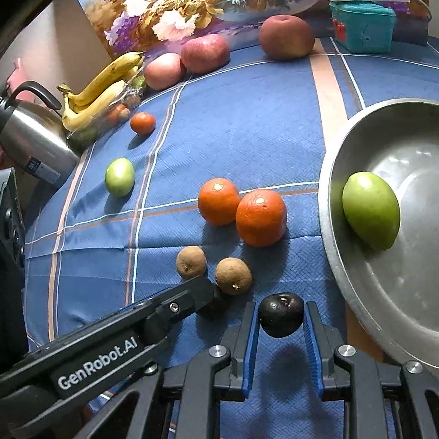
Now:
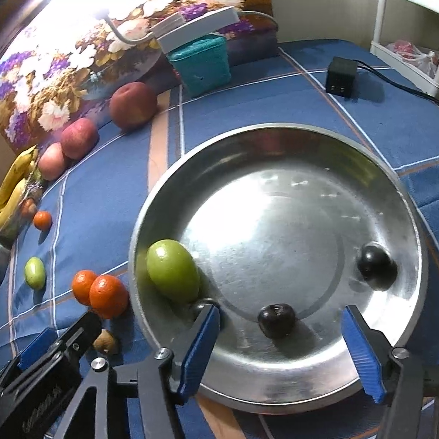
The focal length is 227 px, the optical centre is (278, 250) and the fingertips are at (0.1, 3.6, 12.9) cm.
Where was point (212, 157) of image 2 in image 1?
[407, 113]
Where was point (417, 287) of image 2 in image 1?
out of view
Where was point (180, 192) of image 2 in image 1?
[374, 132]
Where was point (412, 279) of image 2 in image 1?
out of view
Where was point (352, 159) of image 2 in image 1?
out of view
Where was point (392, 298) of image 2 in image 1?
out of view
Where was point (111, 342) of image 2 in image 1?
[247, 277]
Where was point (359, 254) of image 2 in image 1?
out of view
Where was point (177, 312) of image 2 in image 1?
[368, 258]
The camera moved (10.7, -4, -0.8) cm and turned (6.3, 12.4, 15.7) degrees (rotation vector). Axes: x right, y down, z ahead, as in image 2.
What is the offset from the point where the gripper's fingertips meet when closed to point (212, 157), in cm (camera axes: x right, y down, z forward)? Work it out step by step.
Same point in image 1: (407, 113)
Lens distortion: too large to triangulate
Depth by eye ≈ 19.4 cm
Right of the camera ≈ -6.2 cm
Down from the camera ≈ -8.8 cm
Offset = (right, down, depth) − fingertips = (-6.2, -8.8, 19.4) − (0.1, 3.6, 12.9) = (-6.3, -12.4, 6.5) cm
Would closing now pinch that exact spot? no
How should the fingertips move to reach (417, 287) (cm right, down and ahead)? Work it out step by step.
Same point in image 1: out of view, so can't triangulate
Depth by eye ≈ 13.5 cm
Right of the camera ≈ 9.7 cm
Down from the camera ≈ 2.6 cm
Offset = (right, down, depth) − fingertips = (9.7, 2.6, 13.5) − (0.1, 3.6, 12.9) = (9.6, -1.0, 0.6) cm
Would closing now pinch that exact spot? no
